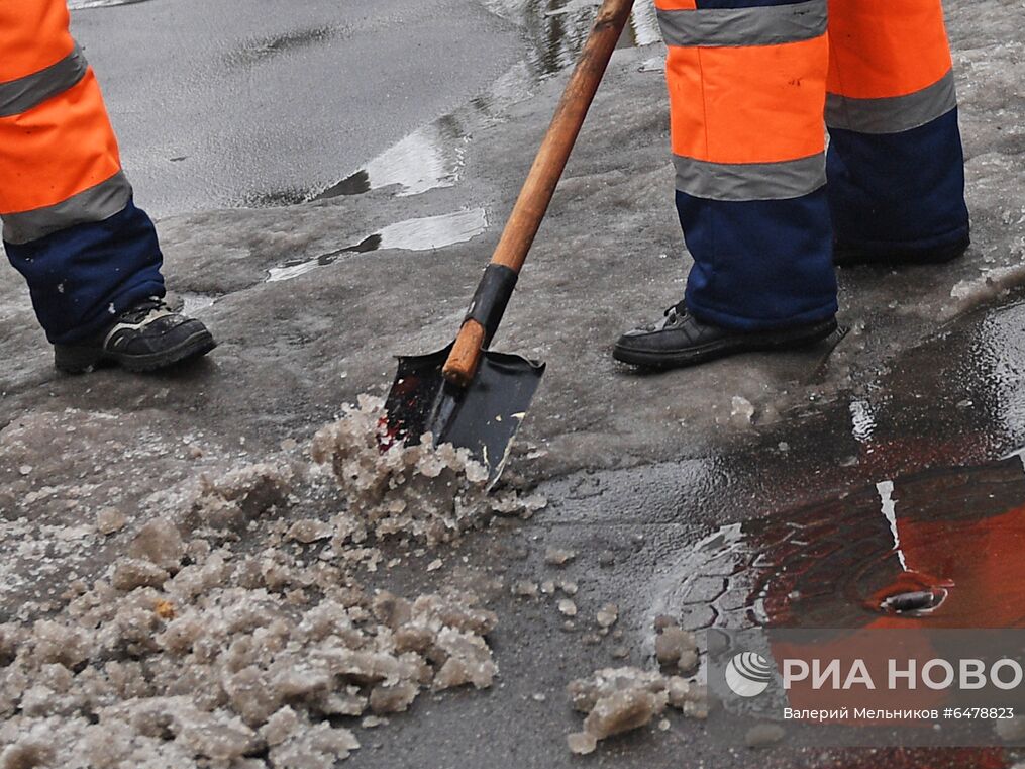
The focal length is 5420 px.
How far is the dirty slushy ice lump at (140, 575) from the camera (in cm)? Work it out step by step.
Opposite edges: (110, 575), (169, 575)
True size ~ 7.9 cm
Size in pixels = 169 - 110 = 59 px
Depth = focal length * true size / size in pixels = 5420 * 7.9 / 59 = 725.7 cm
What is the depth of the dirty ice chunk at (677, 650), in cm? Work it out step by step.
Opposite edges: (677, 626), (677, 674)
True size ~ 6.3 cm
Size in pixels = 674 - 626 = 48 px
Depth = focal length * true size / size in pixels = 5420 * 6.3 / 48 = 711.4 cm
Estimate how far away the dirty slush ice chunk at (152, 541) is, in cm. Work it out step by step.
Opposite edges: (134, 536), (183, 554)
True size ~ 7.1 cm
Size in pixels = sqrt((183 - 134)**2 + (554 - 536)**2) = 52 px
Depth = focal length * true size / size in pixels = 5420 * 7.1 / 52 = 740.0 cm
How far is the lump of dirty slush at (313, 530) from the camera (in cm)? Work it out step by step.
Opposite edges: (287, 531), (333, 531)
True size ~ 6.3 cm
Size in pixels = 333 - 287 = 46 px
Depth = focal length * true size / size in pixels = 5420 * 6.3 / 46 = 742.3 cm
